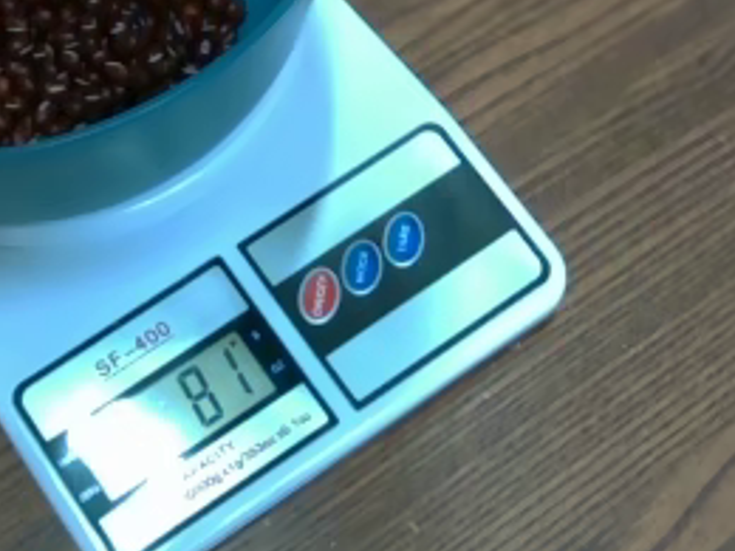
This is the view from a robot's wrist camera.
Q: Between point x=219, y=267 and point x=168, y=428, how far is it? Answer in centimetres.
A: It's about 4.7 cm.
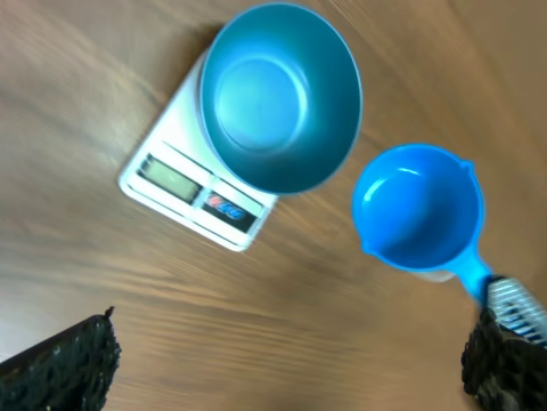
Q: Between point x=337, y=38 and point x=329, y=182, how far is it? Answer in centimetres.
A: It's about 19.9 cm.
